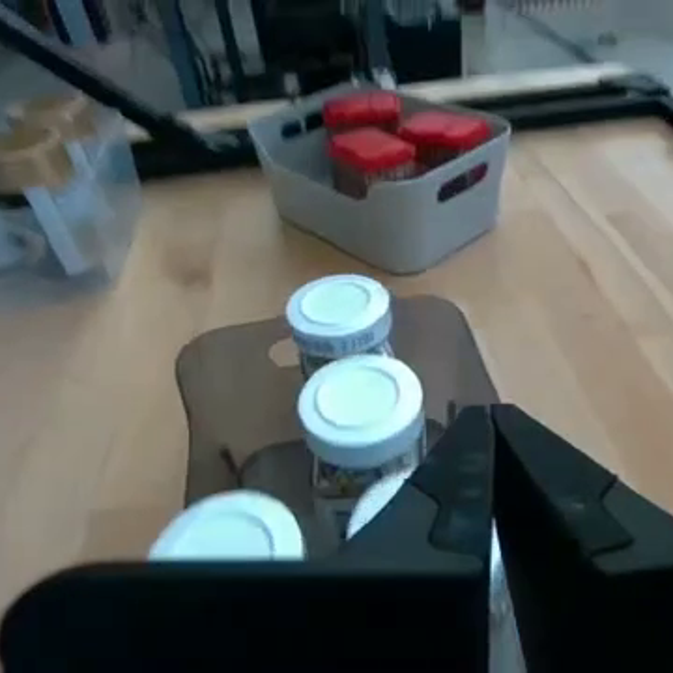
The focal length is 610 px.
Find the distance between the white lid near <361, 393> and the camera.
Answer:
0.22 m
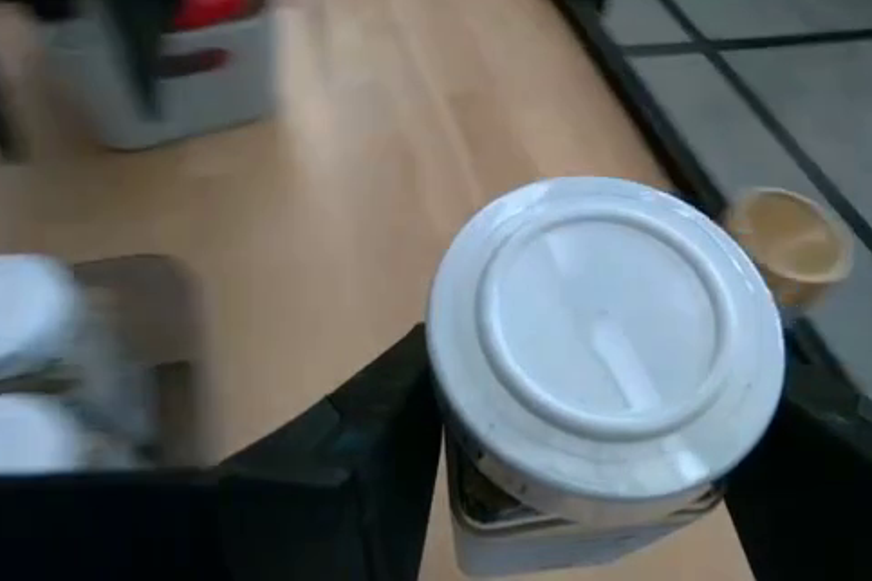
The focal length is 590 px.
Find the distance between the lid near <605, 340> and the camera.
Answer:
0.07 m
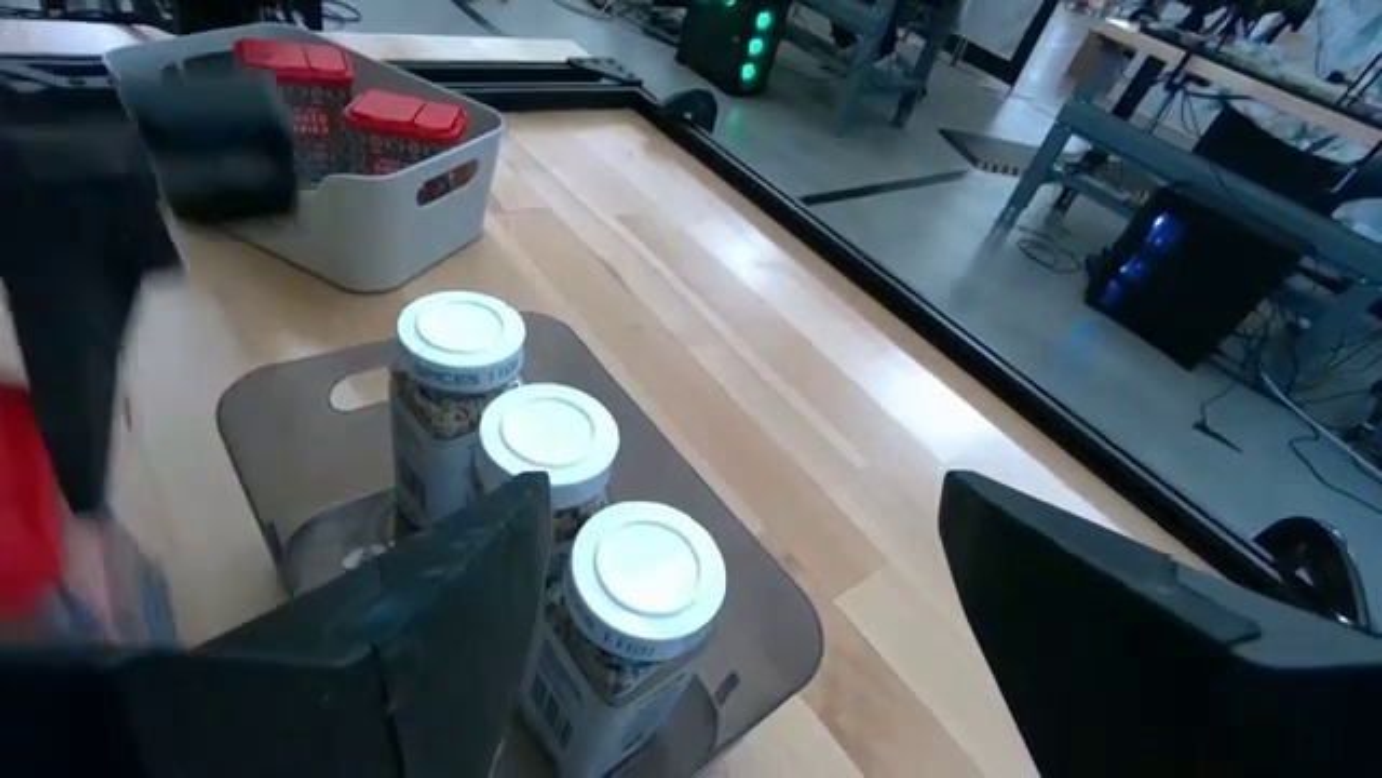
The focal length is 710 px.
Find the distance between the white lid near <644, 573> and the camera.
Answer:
0.20 m
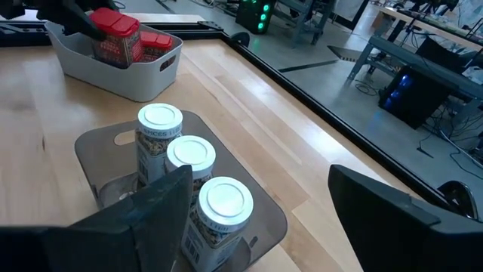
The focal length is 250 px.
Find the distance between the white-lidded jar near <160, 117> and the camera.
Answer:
0.25 m
